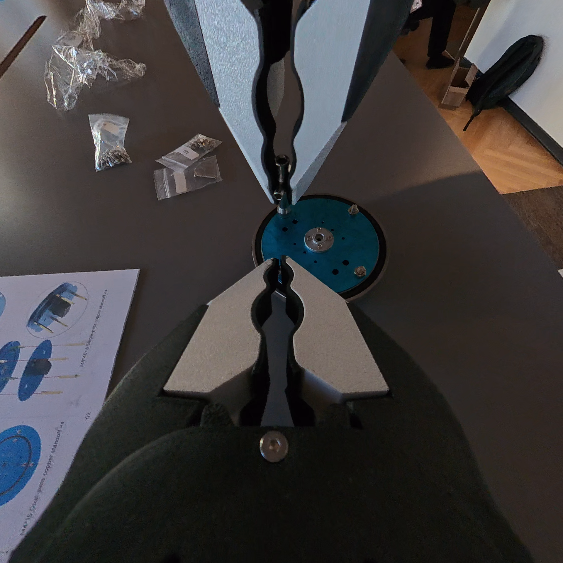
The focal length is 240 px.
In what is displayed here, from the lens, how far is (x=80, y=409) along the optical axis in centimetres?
15.0

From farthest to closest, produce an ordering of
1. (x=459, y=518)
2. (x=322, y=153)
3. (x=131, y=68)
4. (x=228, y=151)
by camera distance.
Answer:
(x=131, y=68) > (x=228, y=151) > (x=322, y=153) > (x=459, y=518)

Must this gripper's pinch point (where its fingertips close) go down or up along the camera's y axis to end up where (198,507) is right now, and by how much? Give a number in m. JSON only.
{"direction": "down", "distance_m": 0.055}

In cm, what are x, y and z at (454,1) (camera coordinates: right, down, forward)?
(144.2, -234.1, 197.4)

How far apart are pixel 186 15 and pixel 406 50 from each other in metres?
3.793

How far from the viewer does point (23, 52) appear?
0.402 metres

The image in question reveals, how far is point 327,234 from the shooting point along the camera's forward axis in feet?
0.540

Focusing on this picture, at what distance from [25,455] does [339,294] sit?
0.212 meters

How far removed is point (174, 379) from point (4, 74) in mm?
614

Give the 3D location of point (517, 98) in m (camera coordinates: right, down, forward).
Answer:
(1.997, -1.553, 2.000)

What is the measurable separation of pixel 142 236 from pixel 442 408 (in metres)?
0.234

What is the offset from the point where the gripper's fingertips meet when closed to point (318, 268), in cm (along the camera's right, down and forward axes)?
(2.5, 0.6, 0.4)

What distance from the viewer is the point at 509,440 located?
0.130 metres

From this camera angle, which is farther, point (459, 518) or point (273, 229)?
point (273, 229)

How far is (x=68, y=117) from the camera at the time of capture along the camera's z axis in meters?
0.303

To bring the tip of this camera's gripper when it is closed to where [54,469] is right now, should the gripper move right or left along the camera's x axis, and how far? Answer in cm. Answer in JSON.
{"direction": "left", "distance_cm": 13.1}

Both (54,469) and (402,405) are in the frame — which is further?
(54,469)

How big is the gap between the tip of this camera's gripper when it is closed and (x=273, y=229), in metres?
0.032

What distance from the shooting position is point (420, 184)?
0.710 ft

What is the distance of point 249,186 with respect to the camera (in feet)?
0.750

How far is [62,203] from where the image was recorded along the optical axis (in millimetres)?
235

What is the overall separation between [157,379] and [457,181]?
272 mm

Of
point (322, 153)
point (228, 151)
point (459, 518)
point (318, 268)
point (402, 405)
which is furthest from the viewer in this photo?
point (228, 151)

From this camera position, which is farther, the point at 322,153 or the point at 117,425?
the point at 322,153

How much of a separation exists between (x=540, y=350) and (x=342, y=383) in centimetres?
16.9

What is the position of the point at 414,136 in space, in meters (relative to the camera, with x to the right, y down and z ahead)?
(0.139, -0.151, 0.246)

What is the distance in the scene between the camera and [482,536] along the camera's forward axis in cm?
3.9
